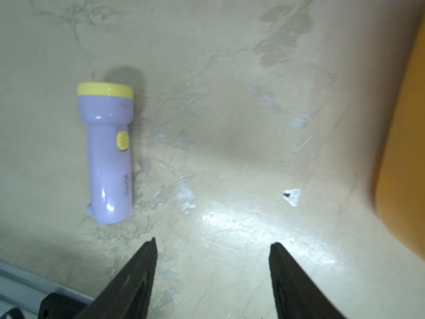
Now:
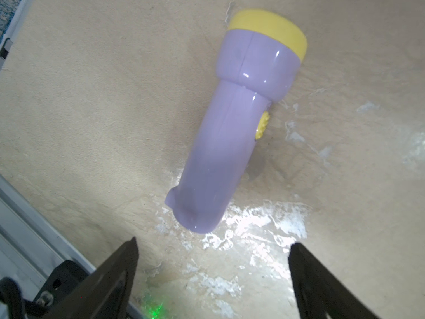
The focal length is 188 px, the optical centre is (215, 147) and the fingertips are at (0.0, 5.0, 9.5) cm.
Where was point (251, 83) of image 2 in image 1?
[102, 121]
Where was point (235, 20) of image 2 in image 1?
[78, 90]
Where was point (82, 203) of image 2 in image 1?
[46, 244]
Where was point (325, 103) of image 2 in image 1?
[169, 108]
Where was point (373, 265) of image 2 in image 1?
[241, 196]
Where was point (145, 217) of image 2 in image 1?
[92, 233]
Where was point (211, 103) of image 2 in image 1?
[89, 140]
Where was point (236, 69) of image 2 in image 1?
[88, 117]
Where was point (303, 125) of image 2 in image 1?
[162, 127]
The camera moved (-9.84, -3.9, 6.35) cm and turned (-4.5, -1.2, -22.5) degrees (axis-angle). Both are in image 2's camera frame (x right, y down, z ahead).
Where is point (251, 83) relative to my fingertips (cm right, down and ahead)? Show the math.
Same point in image 1: (102, 121)
Lens distortion: small
Corrected for the turn = (102, 121) rotated by (4.5, 1.2, 22.5) degrees = (126, 65)
Disparity in x = 126 − 251 = -125 px
Pixels from centre = 126 − 215 = -89 px
Depth = (focal length × move right − pixels from centre × move ahead) / disparity = (188 × (-9.84) − (-89) × 6.35) / (-125) = (-1849.92 − (-565.15)) / (-125) = -1284.77 / (-125) = 10.3 cm
Right of the camera ≈ 1.9 cm
Down from the camera ≈ -3.3 cm
Offset = (right, down, depth) − fingertips = (1.9, -3.3, 10.3) − (0.0, 5.0, 9.5) = (1.9, -8.3, 0.8) cm
If I closed now, would that point be between the fingertips? no
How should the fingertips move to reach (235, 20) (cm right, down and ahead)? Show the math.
Same point in image 1: (78, 90)
Lens distortion: small
Corrected for the turn = (78, 90) rotated by (4.5, 1.2, 22.5) degrees = (114, 26)
Disparity in x = 114 − 235 = -121 px
Pixels from centre = 114 − 215 = -101 px
Depth = (focal length × move right − pixels from centre × move ahead) / disparity = (188 × (-9.84) − (-101) × 6.35) / (-121) = (-1849.92 − (-641.35)) / (-121) = -1208.57 / (-121) = 10.0 cm
Right of the camera ≈ 1.1 cm
Down from the camera ≈ -6.4 cm
Offset = (right, down, depth) − fingertips = (1.1, -6.4, 10.0) − (0.0, 5.0, 9.5) = (1.1, -11.4, 0.5) cm
If I closed now, would that point be between the fingertips? no
